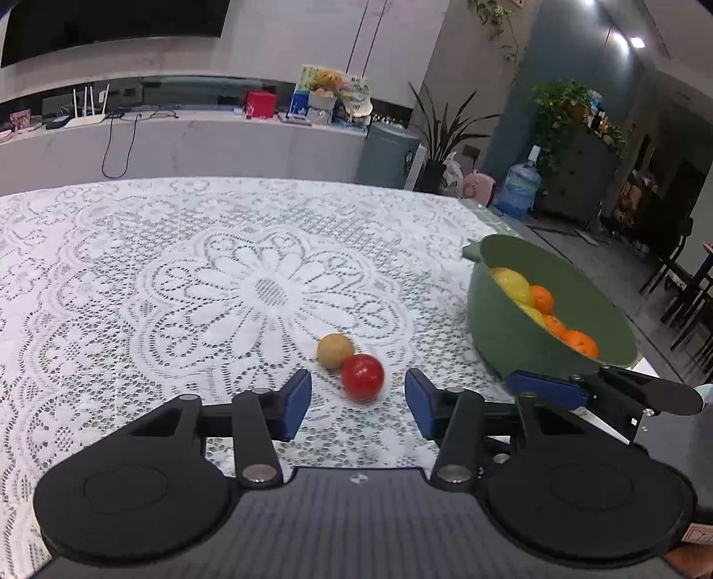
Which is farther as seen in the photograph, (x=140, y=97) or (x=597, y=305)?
(x=140, y=97)

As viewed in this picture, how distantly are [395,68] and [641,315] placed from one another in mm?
2313

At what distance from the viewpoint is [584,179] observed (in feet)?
8.04

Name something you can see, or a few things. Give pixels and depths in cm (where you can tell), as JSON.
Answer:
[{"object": "red round fruit", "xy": [363, 377], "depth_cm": 21.7}, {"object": "white lace tablecloth", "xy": [200, 285]}, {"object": "brown kiwi-like fruit", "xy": [334, 351], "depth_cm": 22.9}, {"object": "green bowl", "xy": [508, 338], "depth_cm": 23.7}]

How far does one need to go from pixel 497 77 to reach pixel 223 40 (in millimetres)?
1793

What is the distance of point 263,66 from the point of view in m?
1.33

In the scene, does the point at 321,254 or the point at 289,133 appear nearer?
the point at 321,254

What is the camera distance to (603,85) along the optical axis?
6.889 feet

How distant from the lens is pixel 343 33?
1348 millimetres

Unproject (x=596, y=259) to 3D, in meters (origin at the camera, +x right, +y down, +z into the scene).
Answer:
(2.037, -0.325, 2.297)

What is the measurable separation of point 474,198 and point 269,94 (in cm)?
148.0

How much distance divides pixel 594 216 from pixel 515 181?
163.8 centimetres

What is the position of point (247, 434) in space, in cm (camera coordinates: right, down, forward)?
(-2.8, 3.5, 7.6)

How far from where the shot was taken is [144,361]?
0.20 m

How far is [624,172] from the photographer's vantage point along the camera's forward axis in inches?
125.82

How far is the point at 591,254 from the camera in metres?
2.34

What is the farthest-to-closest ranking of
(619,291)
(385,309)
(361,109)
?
(619,291)
(361,109)
(385,309)

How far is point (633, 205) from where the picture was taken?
3.43 meters
